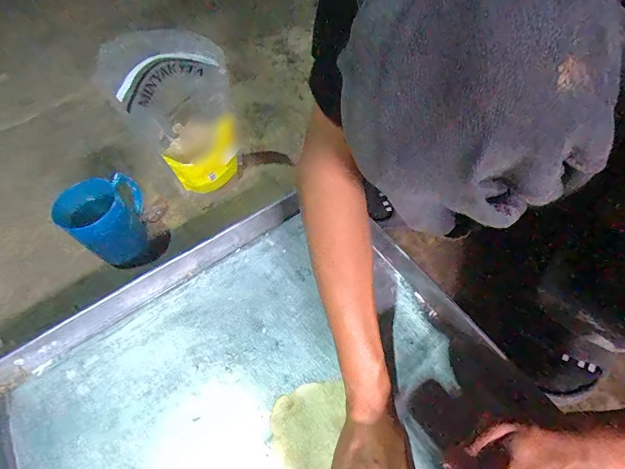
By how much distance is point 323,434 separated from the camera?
0.390m

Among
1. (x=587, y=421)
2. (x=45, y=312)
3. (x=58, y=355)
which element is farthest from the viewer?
(x=45, y=312)

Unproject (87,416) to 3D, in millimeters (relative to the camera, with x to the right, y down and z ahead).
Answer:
(-262, 212, 416)

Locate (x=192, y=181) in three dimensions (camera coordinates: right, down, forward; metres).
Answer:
(-0.181, -0.081, 0.543)

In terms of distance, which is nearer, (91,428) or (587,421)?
(587,421)

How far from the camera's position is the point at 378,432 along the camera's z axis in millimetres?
353

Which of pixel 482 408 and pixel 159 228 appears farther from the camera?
pixel 159 228

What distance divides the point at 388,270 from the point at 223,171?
29.6cm

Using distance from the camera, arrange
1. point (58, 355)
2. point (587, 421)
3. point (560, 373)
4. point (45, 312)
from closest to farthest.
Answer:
point (587, 421) → point (560, 373) → point (58, 355) → point (45, 312)

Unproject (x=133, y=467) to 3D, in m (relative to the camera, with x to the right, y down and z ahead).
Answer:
(-0.195, 0.253, 0.389)

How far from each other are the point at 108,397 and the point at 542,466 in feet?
1.482

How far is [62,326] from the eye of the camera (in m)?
0.426

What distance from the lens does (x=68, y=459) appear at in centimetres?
39.2

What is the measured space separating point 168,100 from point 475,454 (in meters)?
0.509

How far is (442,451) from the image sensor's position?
0.381 m

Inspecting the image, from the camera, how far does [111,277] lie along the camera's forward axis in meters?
0.514

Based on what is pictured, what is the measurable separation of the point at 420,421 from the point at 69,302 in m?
0.491

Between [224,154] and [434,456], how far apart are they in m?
0.491

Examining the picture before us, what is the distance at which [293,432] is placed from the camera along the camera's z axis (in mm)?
394

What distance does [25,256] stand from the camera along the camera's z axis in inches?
20.43

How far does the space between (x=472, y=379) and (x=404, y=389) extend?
0.078 metres

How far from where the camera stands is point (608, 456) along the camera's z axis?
0.960ft

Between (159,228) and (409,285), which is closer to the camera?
(409,285)
